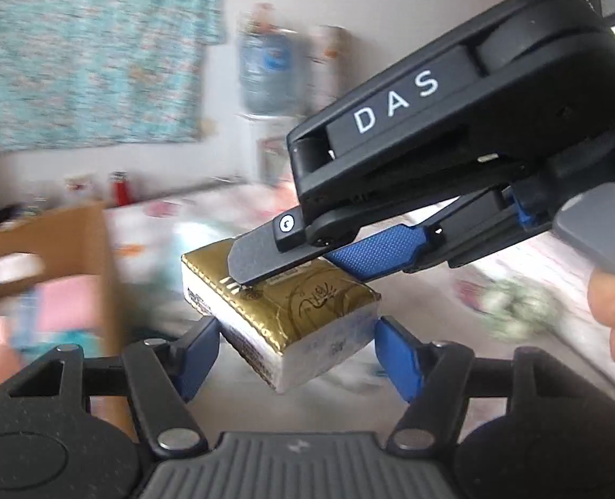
### Camera distance of pixel (481,312)? Answer in feet.
1.3 ft

### Find the depth of pixel (372,35). Answer in feet.
6.7 ft

### Now find how far pixel (166,86) is from pixel (481,312). Answer in feet.
6.2 ft

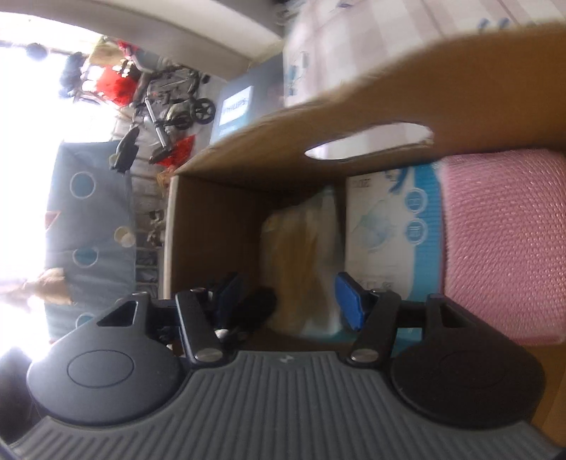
### Camera distance of pixel (81,183)? Answer in feet.
5.6 ft

### Find the depth of pixel (215,54). Answer in feet.
4.1 ft

### Now find how far pixel (229,33) is from pixel (384,409). Answer in feet.
5.2 ft

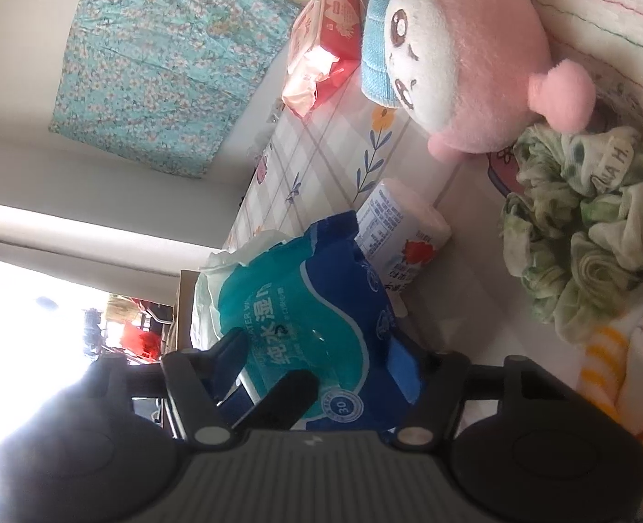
### Camera distance of pixel (502,302)? Answer in feet.
0.5 ft

### Find the depth of pixel (94,252). Answer in feet.
5.4 ft

### Now find how far pixel (94,252) is from pixel (502,302). Answer in feet.
6.6 ft

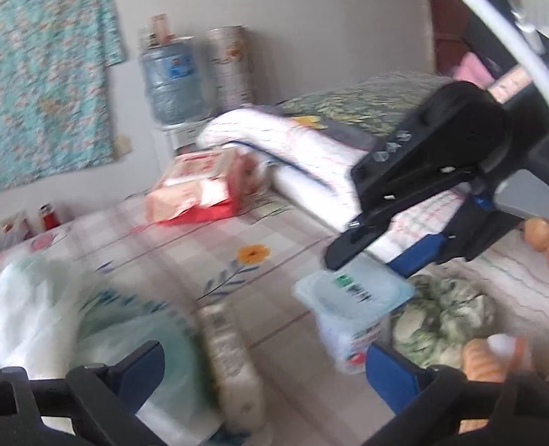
### Camera distance of pixel (337,17)? Answer in feet.
7.2 ft

### Find the depth of pixel (272,403). Answer in feet.
0.9 ft

### Now find how far pixel (330,187) is from pixel (60,183). Answer in feet.
5.7 ft

